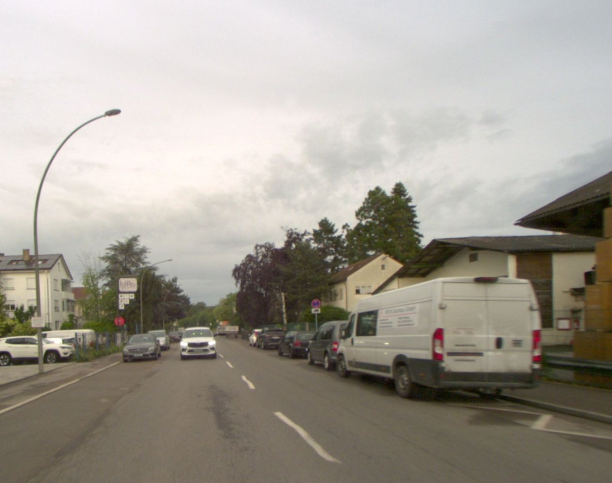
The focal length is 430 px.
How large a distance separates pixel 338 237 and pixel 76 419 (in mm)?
78195

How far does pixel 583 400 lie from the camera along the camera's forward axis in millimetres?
9422

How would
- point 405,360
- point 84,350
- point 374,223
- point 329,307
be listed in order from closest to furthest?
point 405,360
point 84,350
point 329,307
point 374,223

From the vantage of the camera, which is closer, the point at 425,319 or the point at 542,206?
the point at 425,319

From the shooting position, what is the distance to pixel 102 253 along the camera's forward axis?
176 ft

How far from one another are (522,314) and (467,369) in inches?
56.9

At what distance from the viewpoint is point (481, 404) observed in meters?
9.54

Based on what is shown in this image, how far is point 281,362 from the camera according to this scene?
61.7 ft

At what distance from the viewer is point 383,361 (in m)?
10.7

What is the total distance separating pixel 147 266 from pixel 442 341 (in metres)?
49.8

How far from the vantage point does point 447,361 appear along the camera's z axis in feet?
28.4

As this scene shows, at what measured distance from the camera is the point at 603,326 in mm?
11416

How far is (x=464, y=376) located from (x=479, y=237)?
877 inches

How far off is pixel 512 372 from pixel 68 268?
60.8m

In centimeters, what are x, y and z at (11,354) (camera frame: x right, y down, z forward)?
(-1525, 552, 1884)

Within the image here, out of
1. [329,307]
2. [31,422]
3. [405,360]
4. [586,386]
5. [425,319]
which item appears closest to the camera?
[31,422]

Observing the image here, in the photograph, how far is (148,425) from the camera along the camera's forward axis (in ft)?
21.7

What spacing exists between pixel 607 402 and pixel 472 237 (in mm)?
20660

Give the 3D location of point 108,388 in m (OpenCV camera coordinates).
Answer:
(-5.68, 4.13, 10.99)

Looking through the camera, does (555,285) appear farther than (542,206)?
Yes

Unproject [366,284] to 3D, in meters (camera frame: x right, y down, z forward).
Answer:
(6.50, 5.32, 54.09)

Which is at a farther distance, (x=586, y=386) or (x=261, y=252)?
(x=261, y=252)

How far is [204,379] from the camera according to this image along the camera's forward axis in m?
12.8
